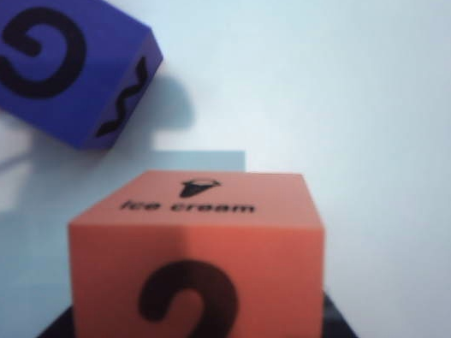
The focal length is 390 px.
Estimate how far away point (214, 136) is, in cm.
18.9
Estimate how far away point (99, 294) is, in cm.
7.6
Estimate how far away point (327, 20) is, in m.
0.197
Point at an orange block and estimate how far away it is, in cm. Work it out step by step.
Location: (187, 254)
Endpoints: (70, 254), (322, 254)
Size in pixels = 322 − 70 = 252 px
Actual size ≈ 4.8 cm
Distance = focal length × actual size ÷ size in pixels = 390 × 4.8 ÷ 252 = 7.4 cm
